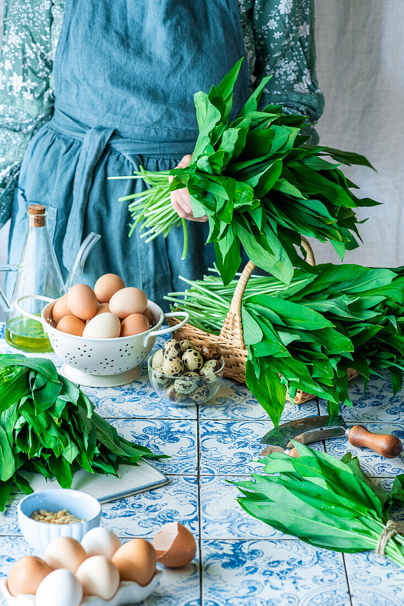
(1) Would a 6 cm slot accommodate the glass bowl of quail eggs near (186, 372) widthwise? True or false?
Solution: false
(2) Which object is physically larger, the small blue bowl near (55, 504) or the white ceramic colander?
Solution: white ceramic colander
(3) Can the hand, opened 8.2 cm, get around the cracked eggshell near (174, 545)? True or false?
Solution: true
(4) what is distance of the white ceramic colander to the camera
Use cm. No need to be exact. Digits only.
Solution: 125
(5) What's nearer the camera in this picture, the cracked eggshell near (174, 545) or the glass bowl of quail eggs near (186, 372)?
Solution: cracked eggshell
